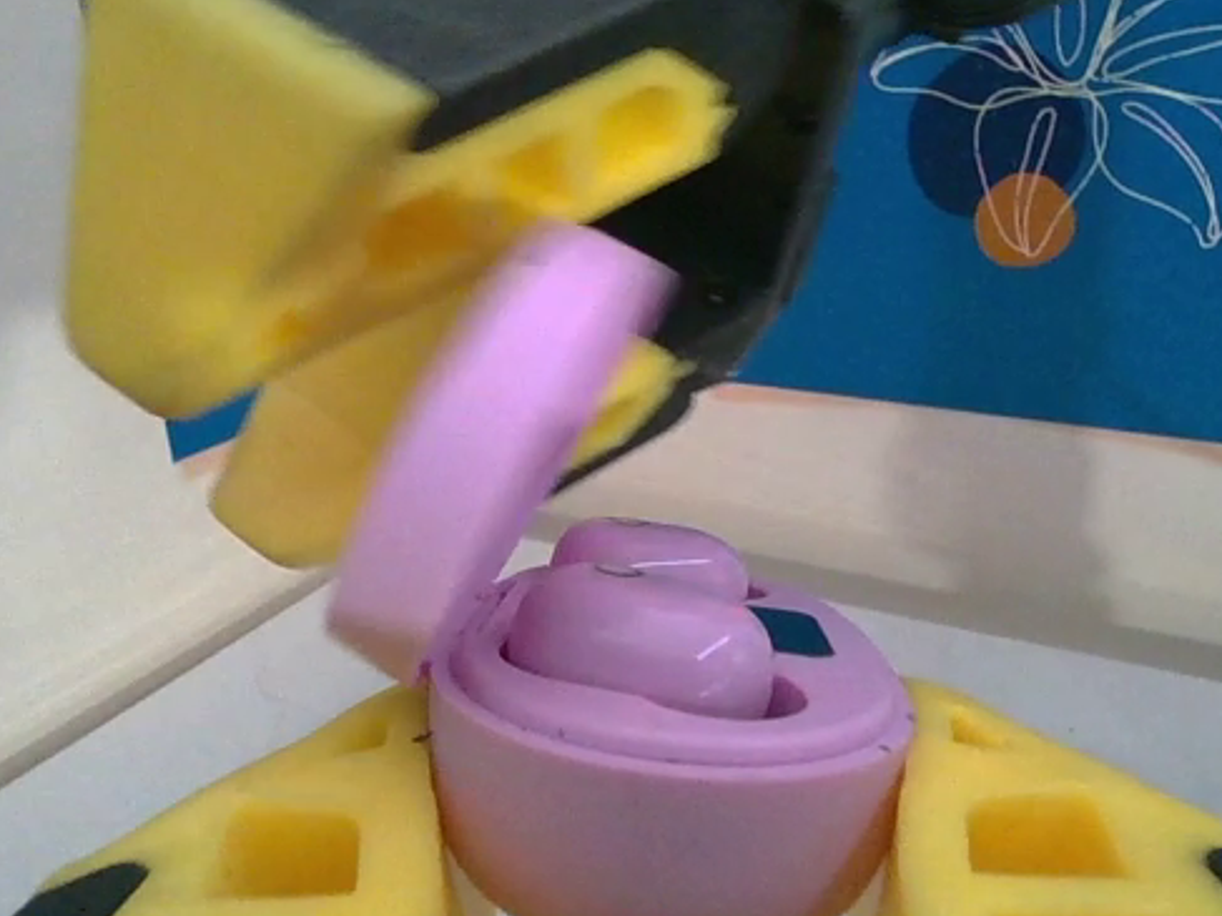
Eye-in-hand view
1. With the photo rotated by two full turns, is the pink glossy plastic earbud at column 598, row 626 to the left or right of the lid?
right
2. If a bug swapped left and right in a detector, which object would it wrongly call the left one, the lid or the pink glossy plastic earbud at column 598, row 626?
the pink glossy plastic earbud
